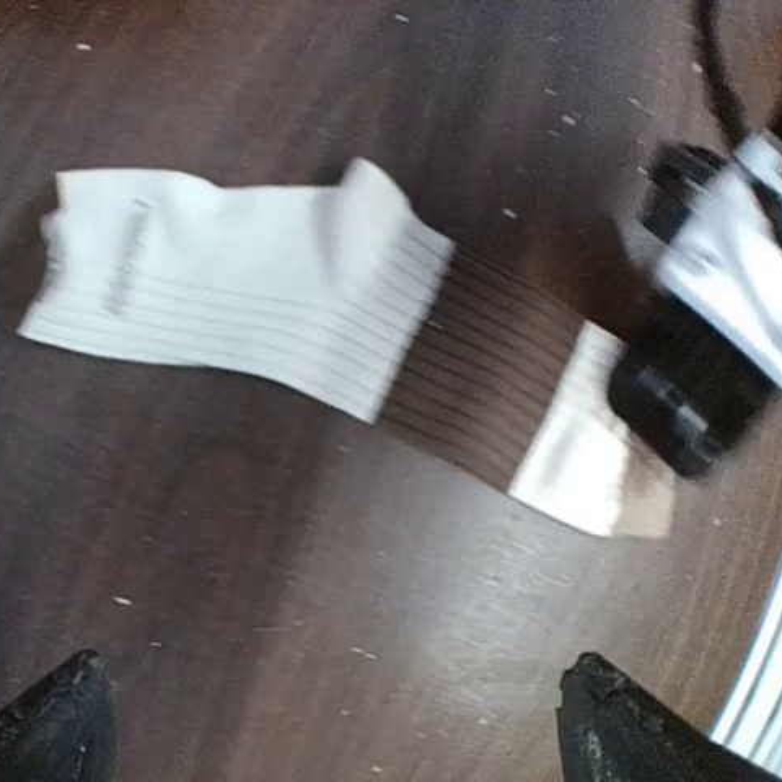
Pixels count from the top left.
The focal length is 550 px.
what's the side-to-side gap from the fingers to the pale whitish cuff located at <302, 289>
Answer in inches.
Left by 0.5 inches
Give the depth of the pale whitish cuff located at <302, 289> relative to the camera. Answer in inches.
8.0 inches
As the gripper's camera sees it, which way, up or down, to aim at the pale whitish cuff located at <302, 289>?
Up
